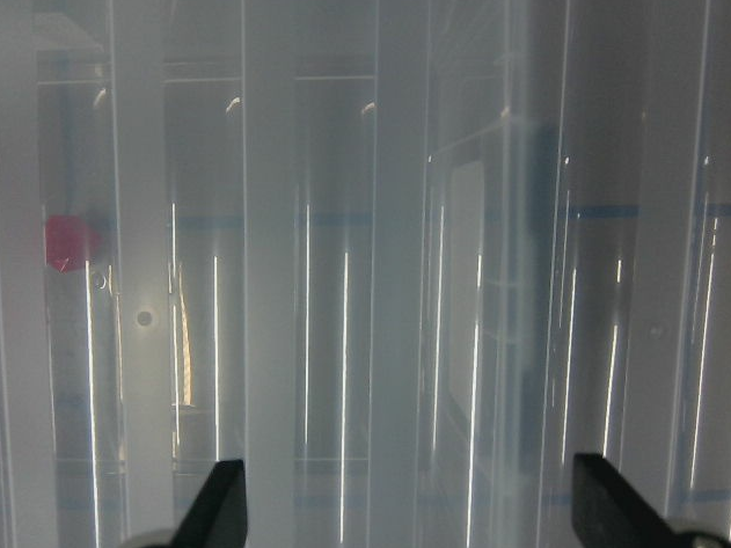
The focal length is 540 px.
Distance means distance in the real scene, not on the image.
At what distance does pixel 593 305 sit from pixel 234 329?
292mm

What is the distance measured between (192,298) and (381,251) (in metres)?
0.16

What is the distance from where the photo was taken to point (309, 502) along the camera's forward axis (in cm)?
45.3

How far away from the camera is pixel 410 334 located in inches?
17.09

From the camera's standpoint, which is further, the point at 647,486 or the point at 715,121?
the point at 647,486

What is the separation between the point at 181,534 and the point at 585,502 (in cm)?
9.9

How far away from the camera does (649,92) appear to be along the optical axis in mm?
411

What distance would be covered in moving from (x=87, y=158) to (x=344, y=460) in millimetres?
320

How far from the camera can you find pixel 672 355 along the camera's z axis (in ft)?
1.42

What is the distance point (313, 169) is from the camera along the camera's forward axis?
1.379 ft

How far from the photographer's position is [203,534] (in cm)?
11.1

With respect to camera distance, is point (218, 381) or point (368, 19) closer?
point (368, 19)

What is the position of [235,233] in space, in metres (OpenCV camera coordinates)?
(-0.103, -0.032, 0.428)

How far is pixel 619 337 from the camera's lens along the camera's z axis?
43.4 centimetres

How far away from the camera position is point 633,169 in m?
0.42

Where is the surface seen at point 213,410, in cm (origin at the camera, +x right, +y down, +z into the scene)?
(-12.6, 11.3, 44.5)

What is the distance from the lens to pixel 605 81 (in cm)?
41.1

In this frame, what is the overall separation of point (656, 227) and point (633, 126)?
81 millimetres

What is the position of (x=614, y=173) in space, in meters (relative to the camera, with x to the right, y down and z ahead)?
(0.196, -0.080, 0.419)

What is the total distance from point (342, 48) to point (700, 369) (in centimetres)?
38.7
